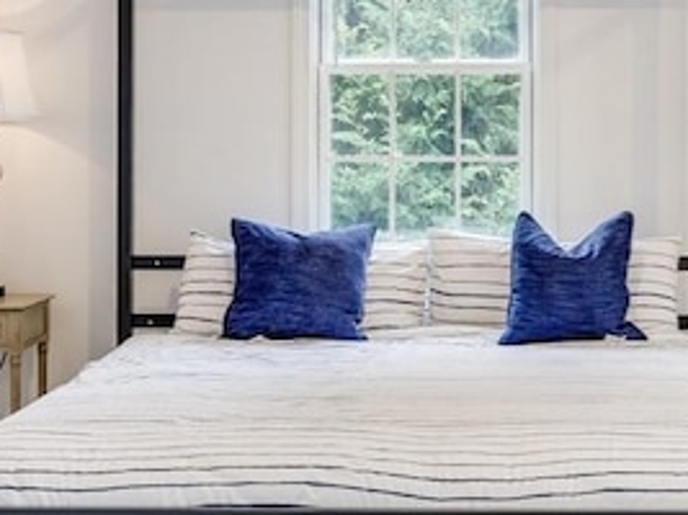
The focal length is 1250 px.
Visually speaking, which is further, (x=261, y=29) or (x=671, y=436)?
(x=261, y=29)

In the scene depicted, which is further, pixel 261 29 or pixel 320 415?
pixel 261 29

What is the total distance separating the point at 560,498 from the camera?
2.53 metres

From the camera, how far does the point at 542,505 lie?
2.53 metres

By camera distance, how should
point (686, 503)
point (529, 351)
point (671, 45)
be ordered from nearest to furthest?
point (686, 503) < point (529, 351) < point (671, 45)

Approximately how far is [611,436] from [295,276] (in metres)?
1.58

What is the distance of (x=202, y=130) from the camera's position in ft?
15.1

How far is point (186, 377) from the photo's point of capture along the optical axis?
133 inches

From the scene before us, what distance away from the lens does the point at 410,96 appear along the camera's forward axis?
182 inches

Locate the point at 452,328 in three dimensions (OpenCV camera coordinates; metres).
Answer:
(0.36, 0.23, 4.12)

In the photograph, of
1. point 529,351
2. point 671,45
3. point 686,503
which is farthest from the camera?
point 671,45

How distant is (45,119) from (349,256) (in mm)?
1322

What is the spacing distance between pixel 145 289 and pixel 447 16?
1.50m

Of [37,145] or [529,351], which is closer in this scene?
[529,351]

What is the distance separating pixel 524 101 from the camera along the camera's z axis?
4543 millimetres

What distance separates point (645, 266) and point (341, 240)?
1.01 m

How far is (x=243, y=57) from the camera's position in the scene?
4564 millimetres

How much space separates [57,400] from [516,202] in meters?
2.04

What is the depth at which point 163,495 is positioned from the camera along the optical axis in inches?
102

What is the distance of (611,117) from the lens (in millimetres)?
4470

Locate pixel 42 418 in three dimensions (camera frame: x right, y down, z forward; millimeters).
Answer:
(-687, 365, 2938)

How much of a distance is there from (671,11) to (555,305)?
4.27ft

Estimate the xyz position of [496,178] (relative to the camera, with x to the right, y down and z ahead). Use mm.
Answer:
(567, -293, 4607)
